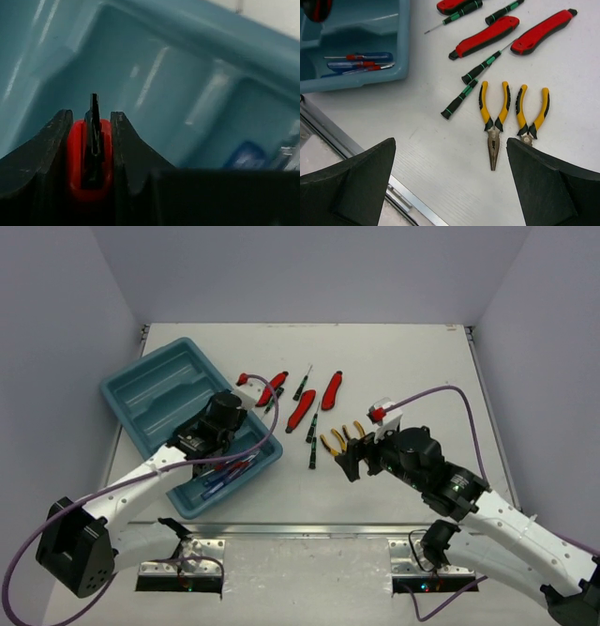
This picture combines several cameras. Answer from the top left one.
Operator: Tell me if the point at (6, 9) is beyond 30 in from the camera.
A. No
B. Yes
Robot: A
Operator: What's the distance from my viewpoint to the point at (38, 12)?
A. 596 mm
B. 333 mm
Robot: B
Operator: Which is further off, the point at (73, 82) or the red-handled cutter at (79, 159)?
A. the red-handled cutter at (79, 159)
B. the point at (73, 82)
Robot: B
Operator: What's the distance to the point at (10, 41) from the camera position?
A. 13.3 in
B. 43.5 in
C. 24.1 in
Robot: A
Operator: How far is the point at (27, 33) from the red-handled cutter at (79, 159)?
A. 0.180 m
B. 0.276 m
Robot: B
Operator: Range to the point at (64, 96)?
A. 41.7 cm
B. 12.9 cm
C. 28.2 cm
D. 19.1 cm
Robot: C
